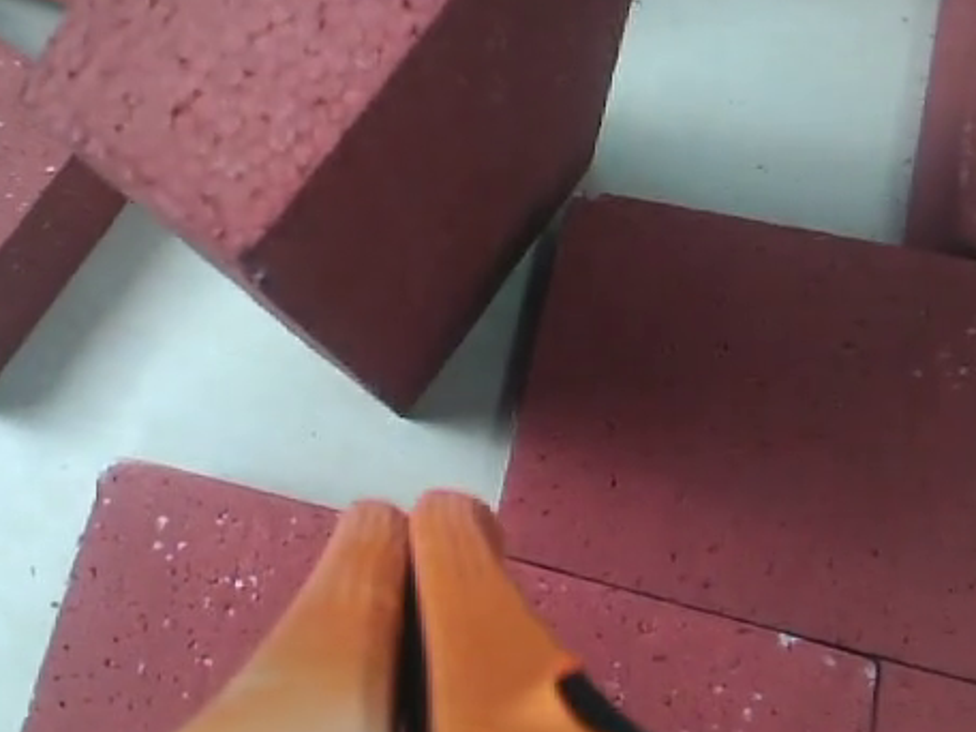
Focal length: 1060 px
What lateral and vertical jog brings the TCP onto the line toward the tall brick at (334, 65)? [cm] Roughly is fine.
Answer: 1 centimeter to the left, 5 centimeters up
